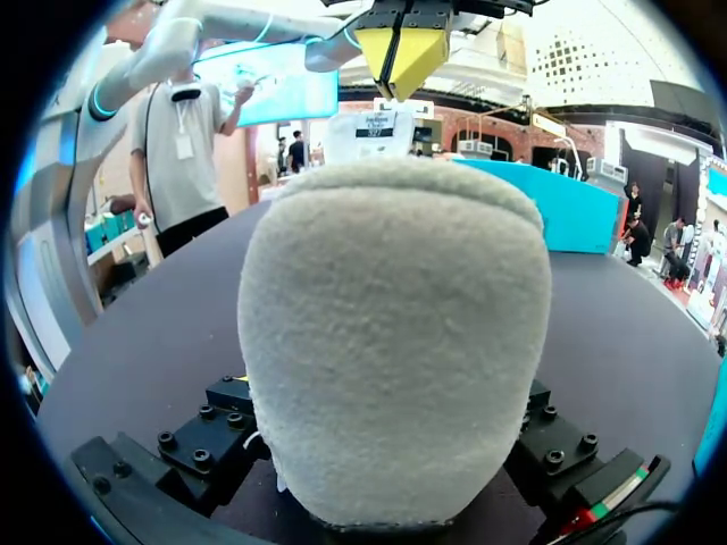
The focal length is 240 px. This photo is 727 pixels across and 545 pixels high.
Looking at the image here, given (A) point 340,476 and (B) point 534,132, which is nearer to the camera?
(A) point 340,476

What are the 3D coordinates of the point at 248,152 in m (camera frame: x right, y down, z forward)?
(-2.358, -2.278, 3.400)

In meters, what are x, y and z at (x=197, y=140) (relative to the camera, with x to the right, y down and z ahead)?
(-0.764, -0.583, 0.655)

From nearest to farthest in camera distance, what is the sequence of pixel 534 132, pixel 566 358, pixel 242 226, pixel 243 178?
1. pixel 566 358
2. pixel 242 226
3. pixel 243 178
4. pixel 534 132

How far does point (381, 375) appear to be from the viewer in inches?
1.62

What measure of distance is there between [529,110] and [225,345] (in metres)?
6.888

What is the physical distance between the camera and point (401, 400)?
0.134 ft

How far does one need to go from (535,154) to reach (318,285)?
637.9 cm

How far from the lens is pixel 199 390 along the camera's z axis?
0.381 feet

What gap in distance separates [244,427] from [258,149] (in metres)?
4.680

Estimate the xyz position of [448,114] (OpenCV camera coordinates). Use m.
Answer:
(1.706, -4.100, 4.737)

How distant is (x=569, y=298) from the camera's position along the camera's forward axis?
21.7 cm

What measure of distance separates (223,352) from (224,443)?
13.4 centimetres

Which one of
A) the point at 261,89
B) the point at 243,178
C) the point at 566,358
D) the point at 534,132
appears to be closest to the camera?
the point at 566,358

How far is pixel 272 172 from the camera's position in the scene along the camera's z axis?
12.152ft

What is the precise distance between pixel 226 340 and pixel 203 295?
9.9cm

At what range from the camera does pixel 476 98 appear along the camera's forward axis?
14.529 ft

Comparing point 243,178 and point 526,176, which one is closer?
point 526,176

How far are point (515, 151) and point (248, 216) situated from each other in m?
6.295

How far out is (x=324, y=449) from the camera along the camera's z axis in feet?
0.138

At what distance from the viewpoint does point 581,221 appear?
32.1 centimetres

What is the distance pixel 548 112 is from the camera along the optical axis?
366.8 cm
